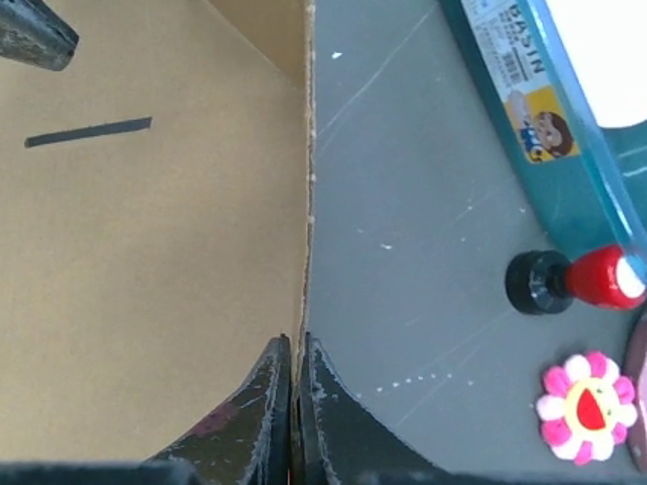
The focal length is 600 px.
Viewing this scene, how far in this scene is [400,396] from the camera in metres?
0.335

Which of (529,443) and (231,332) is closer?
(231,332)

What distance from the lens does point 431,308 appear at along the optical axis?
0.350 metres

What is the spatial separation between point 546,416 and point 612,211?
13.9 centimetres

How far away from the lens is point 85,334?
19.8 centimetres

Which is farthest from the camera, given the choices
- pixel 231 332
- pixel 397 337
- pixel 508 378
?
pixel 508 378

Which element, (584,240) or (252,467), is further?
(584,240)

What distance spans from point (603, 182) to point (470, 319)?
4.29 inches

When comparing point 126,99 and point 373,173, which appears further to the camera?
point 373,173

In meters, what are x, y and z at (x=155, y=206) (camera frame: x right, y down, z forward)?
(-0.056, -0.012, 0.196)

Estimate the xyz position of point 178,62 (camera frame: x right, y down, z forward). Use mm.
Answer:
(-48, -59, 197)

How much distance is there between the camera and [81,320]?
0.656 ft

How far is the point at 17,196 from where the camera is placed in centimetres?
22.0

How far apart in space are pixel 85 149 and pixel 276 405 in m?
0.148

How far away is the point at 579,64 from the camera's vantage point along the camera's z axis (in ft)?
1.339

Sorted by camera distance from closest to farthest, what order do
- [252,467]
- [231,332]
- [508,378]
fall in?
[252,467] < [231,332] < [508,378]

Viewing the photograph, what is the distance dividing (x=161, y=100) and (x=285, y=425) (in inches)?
5.48

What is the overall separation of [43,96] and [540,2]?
23.6 cm

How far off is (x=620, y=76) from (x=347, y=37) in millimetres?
199

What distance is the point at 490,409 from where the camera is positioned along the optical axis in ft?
1.182

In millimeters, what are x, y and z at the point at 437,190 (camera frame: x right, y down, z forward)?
(68, -31, 362)

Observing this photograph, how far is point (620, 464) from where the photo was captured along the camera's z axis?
0.399m

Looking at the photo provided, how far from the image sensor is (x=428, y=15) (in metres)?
0.374
